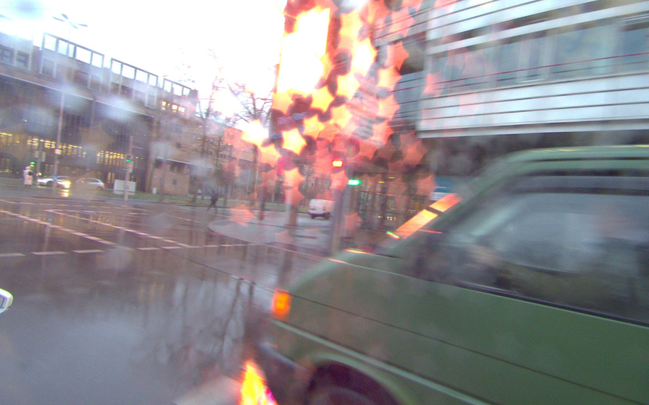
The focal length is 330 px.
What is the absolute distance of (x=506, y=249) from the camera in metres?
1.20

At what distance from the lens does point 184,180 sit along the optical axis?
210ft

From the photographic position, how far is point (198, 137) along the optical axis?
48.5 meters

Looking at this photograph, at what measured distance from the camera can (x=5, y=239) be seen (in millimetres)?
7453

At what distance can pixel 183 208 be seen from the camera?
25637 mm

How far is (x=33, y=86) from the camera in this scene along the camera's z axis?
4635cm

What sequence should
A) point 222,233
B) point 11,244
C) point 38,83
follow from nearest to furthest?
point 11,244, point 222,233, point 38,83

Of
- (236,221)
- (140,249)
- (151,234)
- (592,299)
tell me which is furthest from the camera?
(236,221)

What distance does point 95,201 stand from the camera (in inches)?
828

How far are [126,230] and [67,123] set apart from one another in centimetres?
2494

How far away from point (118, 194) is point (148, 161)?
27180mm

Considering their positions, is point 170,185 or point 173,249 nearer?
point 173,249

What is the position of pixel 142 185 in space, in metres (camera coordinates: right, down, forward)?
(-32.03, -4.47, 58.26)

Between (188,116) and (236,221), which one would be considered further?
(188,116)

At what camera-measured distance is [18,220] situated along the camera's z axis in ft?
34.0

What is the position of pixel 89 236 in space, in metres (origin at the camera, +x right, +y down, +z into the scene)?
(-6.60, 0.66, 9.31)

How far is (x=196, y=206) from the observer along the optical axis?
28514 millimetres

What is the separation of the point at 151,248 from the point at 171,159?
58890 mm

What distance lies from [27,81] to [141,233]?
5064 centimetres

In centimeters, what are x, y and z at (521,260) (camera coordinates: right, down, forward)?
(79, 19, 135)

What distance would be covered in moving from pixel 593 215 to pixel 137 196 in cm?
4058

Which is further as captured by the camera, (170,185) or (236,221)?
(170,185)

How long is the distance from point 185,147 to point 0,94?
2602 cm
